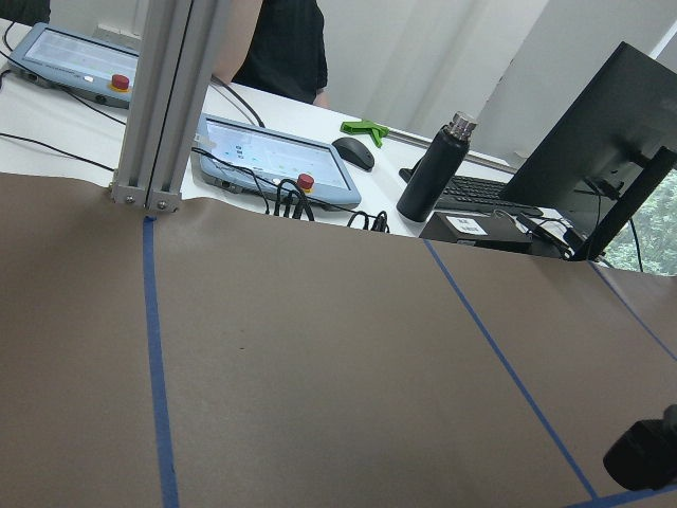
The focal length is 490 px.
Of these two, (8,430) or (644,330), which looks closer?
(8,430)

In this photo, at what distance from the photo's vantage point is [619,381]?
661 mm

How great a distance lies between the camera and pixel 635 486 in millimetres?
248

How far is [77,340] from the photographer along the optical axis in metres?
0.378

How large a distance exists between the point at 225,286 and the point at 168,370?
0.119m

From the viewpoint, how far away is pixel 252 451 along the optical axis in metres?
0.367

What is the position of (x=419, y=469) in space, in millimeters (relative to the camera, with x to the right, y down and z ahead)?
(69, 181, 417)

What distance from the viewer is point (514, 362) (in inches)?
23.44

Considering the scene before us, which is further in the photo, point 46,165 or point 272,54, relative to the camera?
point 272,54

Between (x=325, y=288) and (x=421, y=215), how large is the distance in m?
0.510

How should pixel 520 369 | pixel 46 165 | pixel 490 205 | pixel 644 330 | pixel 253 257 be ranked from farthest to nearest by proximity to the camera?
pixel 490 205 → pixel 644 330 → pixel 46 165 → pixel 520 369 → pixel 253 257

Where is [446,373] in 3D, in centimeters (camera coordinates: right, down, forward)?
(11.7, 12.6, 52.8)

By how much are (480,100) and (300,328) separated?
79.02 inches

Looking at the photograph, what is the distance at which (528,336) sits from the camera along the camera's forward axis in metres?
0.655

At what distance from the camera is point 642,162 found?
3.249 feet

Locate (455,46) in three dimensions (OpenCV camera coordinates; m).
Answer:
(0.545, -0.980, 2.290)

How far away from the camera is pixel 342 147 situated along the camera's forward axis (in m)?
1.112

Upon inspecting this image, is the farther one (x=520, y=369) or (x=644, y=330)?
(x=644, y=330)

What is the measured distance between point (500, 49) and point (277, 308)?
2.017m

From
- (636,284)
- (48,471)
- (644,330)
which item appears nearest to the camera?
(48,471)

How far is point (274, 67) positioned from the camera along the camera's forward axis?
1406mm

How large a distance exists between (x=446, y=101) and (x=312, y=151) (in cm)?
154.6

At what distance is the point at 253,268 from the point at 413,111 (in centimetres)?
222.1
